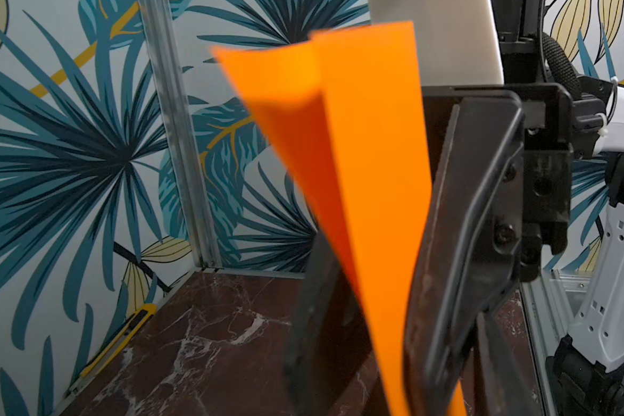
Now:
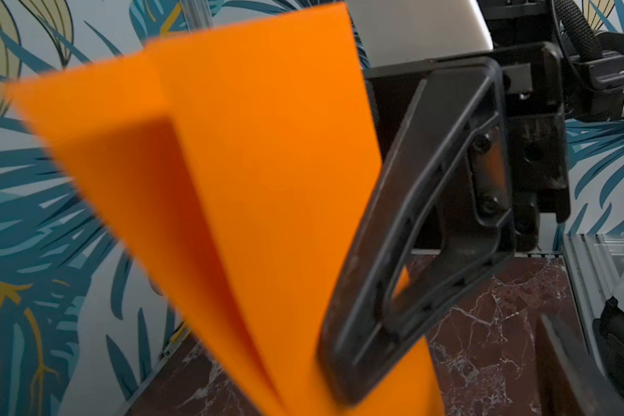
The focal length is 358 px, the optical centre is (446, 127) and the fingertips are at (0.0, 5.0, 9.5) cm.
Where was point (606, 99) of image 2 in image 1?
[582, 139]
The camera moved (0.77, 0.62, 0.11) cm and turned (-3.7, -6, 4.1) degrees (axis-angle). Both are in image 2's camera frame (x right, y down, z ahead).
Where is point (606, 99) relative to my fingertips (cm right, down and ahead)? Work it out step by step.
Match in image 1: (582, 139)
Lens distortion: small, but non-square pixels can throw off triangulation
Depth ~ 23.3 cm
Right of the camera = (x - centre x) * depth / focal length = (606 - 446) * 23.3 / 358 = 10.4 cm
Down from the camera = (y - centre y) * depth / focal length = (99 - 127) * 23.3 / 358 = -1.8 cm
Offset = (right, down, depth) - fingertips = (10.4, -1.8, 23.3) - (0.0, 5.0, 9.5) = (10.4, -6.8, 13.8) cm
Between the fingers? no
